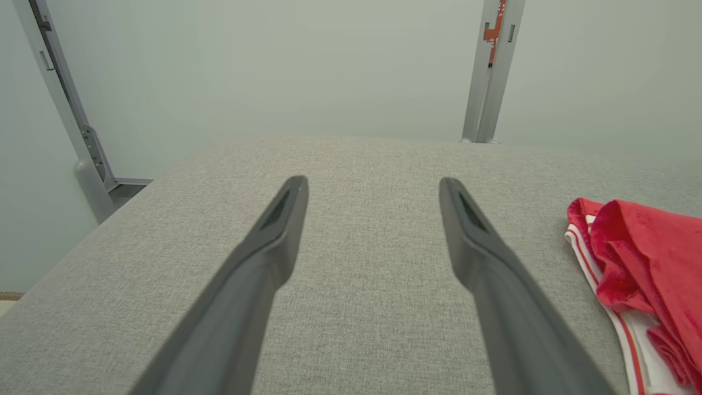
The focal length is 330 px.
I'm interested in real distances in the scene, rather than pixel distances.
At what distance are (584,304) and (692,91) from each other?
81.0 centimetres

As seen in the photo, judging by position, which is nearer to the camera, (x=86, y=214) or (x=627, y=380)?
(x=627, y=380)

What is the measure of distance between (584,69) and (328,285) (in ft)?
2.489

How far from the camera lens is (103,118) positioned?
34.08 inches

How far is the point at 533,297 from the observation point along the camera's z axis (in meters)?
0.068

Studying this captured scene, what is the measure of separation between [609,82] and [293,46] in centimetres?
71.2

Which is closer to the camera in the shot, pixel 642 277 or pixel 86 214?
pixel 642 277

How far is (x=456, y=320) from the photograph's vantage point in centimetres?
23.1

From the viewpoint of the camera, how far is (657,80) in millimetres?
664

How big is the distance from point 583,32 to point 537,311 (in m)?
0.813

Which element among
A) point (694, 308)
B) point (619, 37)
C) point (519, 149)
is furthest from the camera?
point (619, 37)

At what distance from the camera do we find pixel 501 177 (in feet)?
1.239

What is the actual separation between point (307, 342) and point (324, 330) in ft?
0.045

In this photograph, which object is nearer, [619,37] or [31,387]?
[31,387]

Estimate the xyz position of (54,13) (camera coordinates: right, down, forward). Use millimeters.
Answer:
(-685, -423, 715)

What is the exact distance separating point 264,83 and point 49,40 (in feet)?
1.737

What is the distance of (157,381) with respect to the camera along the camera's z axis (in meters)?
0.055

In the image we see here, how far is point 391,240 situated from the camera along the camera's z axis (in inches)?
11.58

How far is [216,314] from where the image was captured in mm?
65

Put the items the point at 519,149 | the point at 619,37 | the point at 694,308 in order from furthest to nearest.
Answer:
the point at 619,37 > the point at 519,149 > the point at 694,308

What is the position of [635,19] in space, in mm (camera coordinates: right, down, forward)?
(587, -366, 604)

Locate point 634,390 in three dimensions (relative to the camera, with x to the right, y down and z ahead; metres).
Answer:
(0.169, 0.116, 0.190)

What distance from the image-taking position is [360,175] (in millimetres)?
386
